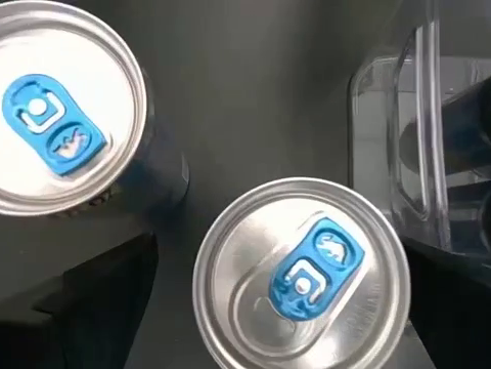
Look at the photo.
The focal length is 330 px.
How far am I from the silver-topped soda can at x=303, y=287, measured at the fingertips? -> 0.028 m away.
